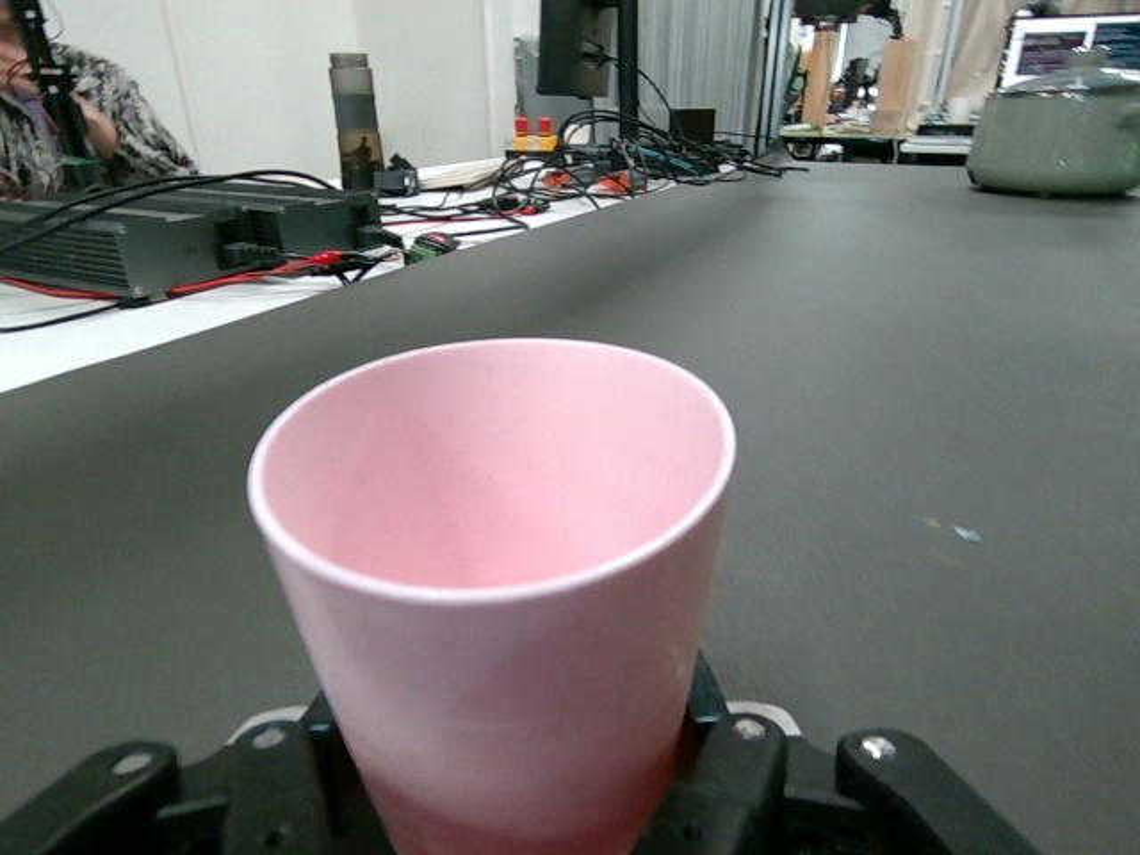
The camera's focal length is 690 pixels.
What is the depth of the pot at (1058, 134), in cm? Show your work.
Real span ~ 17.0 cm
Edges: (1053, 73), (1053, 193)
Span in the image = 193 - 73 = 120 px
Distance = focal length * real span / span in the image = 690 * 17.0 / 120 = 97.8 cm
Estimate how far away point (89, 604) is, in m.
0.20
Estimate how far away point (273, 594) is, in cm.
19.9
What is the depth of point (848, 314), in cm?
45.5
